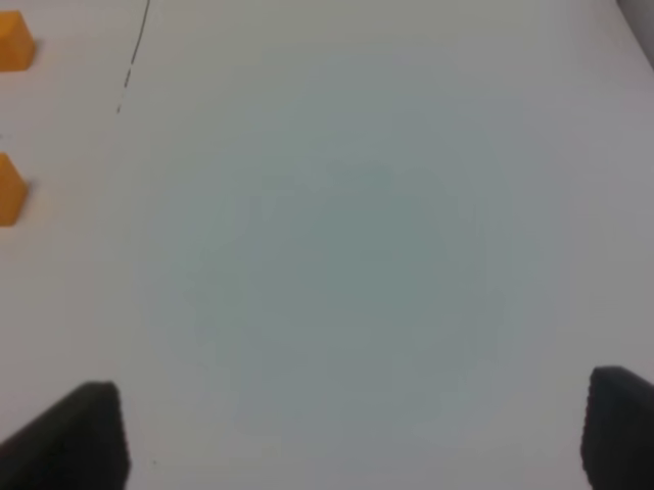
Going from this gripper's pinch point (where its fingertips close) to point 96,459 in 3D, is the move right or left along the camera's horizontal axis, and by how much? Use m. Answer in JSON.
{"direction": "left", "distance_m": 0.044}

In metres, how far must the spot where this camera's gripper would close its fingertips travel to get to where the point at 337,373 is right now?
0.277

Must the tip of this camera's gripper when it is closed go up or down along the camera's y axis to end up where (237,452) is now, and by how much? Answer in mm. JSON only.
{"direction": "down", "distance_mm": 89}

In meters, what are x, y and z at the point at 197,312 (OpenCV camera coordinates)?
(-0.087, 0.044, 0.424)

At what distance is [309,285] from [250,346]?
0.062m

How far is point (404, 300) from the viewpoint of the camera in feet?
1.399

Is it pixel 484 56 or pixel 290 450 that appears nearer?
pixel 290 450

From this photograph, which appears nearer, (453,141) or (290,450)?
(290,450)

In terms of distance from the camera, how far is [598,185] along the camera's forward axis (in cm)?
49.2

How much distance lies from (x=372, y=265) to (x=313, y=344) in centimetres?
7.7

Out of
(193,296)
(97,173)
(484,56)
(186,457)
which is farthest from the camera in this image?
(484,56)

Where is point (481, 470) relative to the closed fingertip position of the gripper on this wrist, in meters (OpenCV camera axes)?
(0.084, 0.095, 0.233)

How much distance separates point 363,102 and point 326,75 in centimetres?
5.5

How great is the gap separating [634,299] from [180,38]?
0.489m

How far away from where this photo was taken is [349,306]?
424 mm

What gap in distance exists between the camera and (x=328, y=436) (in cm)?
36.7

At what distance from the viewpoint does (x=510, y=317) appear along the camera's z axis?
415mm

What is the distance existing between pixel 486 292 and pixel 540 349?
0.052 meters

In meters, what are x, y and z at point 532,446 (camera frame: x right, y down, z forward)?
(0.121, 0.115, 0.360)

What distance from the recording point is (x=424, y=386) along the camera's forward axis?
385 millimetres

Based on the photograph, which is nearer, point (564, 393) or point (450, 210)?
point (564, 393)

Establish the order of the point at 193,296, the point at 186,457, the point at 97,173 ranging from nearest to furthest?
the point at 186,457 → the point at 193,296 → the point at 97,173

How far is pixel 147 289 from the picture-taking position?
437 mm

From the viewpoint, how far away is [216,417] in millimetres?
376

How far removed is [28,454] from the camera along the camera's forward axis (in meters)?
0.090

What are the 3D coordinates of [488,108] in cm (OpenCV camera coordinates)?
(14.8, -12.6, 55.7)

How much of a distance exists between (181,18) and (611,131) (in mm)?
443
